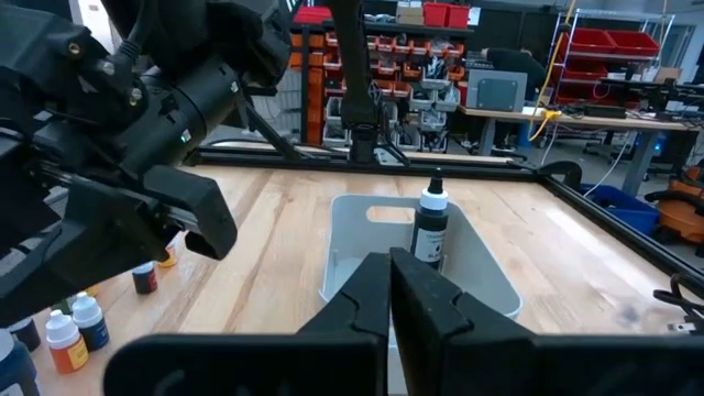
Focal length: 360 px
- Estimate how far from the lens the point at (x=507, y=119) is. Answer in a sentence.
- The point at (x=507, y=119) sits 210cm from the camera.
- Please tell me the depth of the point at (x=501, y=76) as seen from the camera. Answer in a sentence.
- From the lens, the point at (x=501, y=76) is about 207cm away.
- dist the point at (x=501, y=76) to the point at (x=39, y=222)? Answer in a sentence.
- The distance from the point at (x=501, y=76) to the point at (x=39, y=222) is 225cm.
